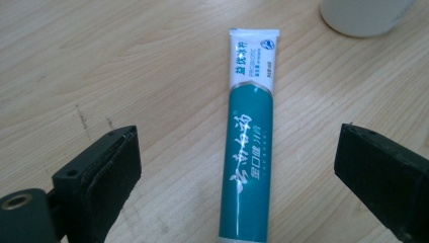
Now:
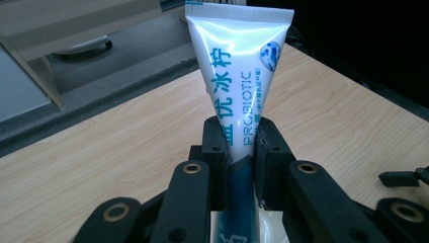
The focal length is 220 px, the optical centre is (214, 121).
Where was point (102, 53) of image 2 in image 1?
out of view
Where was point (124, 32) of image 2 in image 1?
out of view
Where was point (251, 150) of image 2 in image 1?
moved
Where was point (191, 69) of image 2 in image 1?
out of view
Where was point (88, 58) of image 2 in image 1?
out of view
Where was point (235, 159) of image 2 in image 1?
moved
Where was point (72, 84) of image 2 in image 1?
out of view
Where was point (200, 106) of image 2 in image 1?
out of view
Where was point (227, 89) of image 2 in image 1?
moved
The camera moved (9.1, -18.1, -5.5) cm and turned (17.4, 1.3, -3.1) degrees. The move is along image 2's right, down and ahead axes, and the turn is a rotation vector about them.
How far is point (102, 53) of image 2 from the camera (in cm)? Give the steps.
In image 1: out of view, so can't triangulate
Depth ≈ 174.2 cm
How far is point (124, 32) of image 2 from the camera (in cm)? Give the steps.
In image 1: out of view, so can't triangulate
Depth ≈ 193.1 cm
